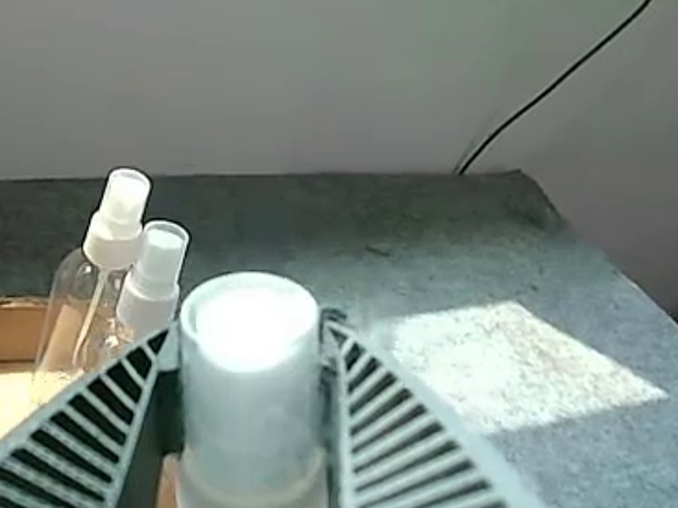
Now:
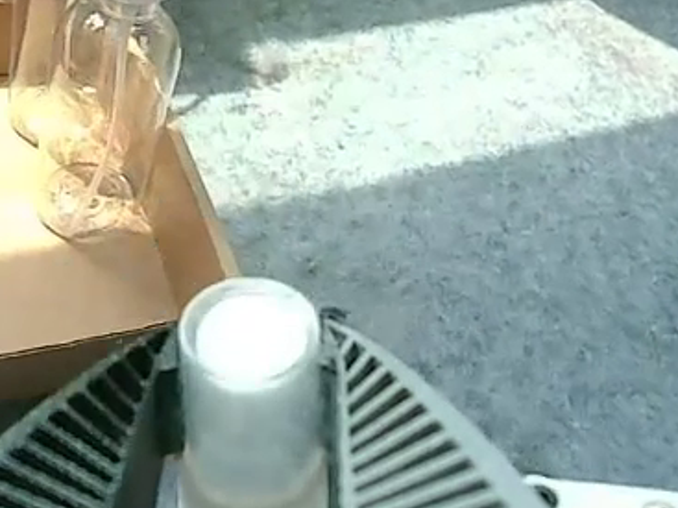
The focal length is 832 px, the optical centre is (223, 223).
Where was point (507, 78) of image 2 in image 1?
[447, 373]
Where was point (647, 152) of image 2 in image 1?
[571, 445]
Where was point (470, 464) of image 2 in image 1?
on the gripper
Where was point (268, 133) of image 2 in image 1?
hidden
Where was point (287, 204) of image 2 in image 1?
hidden
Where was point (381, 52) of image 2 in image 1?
hidden
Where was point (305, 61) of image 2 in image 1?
hidden
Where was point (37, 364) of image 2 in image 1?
out of view
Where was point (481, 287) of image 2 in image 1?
out of view
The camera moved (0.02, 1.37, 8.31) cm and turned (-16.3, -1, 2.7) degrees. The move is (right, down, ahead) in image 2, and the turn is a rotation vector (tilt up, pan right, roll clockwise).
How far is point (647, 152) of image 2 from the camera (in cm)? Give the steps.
Same point in image 1: (571, 445)
Lens distortion: small
Without the rotation = (571, 445) rotated by (16.3, 1, -2.7) degrees = (581, 188)
Parallax in x = 581 - 647 = -66 px
Pixels from centre = 581 - 223 = 358 px
Depth = (focal length × move right - pixels from centre × move ahead) / parallax = (832 × 0.02 - 358 × 8.31) / (-66) = (16.64 - 2974.98) / (-66) = -2958.34 / (-66) = 44.8 cm
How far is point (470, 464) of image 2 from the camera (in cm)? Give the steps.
Same point in image 1: it moves with the camera, so can't triangulate
Estimated depth ≈ 9.6 cm
